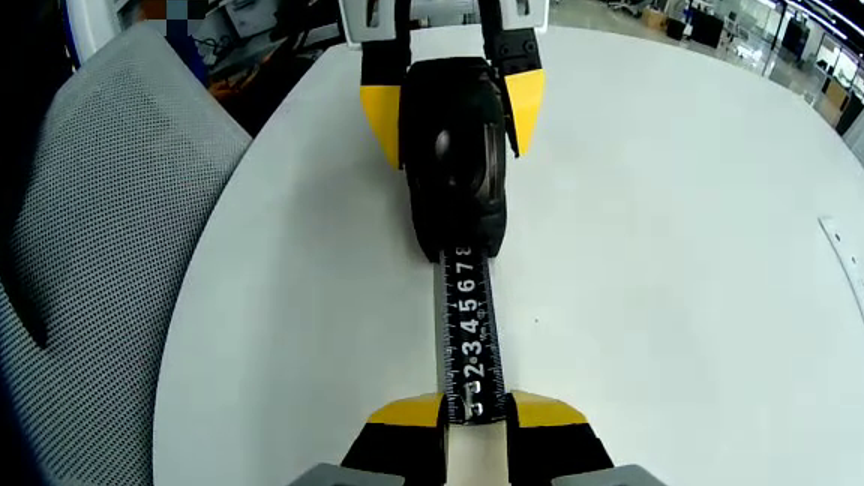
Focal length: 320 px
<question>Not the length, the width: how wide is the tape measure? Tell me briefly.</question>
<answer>Probably around 2.3 centimeters.</answer>
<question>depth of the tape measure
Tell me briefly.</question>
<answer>11.4 centimeters or so.</answer>
